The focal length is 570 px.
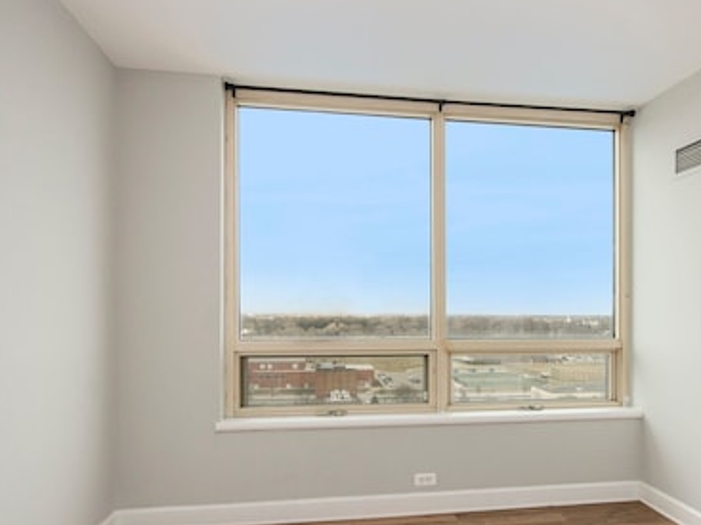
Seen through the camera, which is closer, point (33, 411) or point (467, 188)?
point (33, 411)

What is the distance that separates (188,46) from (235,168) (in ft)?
2.66

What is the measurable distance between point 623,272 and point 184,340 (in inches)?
119

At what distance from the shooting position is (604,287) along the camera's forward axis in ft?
13.1

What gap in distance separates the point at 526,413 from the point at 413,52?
2407 mm

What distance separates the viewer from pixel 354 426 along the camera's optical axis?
3.66 m

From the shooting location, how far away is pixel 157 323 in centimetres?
366

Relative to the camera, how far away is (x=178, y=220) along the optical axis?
146 inches

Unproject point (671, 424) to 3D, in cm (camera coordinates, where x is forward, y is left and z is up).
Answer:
(335, -207, -105)

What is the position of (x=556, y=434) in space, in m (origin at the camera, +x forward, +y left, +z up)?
(3.69, -1.42, -1.18)

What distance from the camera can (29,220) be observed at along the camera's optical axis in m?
2.66

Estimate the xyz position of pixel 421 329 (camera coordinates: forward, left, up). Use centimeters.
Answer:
(396, -51, -47)

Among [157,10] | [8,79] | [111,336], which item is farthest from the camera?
[111,336]

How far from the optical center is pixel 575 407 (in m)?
3.89

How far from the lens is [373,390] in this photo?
389 centimetres

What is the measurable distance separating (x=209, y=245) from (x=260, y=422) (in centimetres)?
114

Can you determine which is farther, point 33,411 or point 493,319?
point 493,319

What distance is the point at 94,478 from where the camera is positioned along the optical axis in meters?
3.29

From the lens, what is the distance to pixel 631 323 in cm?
390

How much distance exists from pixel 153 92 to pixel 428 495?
305 cm

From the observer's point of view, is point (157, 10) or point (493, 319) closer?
point (157, 10)

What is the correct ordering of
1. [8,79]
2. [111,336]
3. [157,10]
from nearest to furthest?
1. [8,79]
2. [157,10]
3. [111,336]

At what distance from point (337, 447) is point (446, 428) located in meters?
0.72
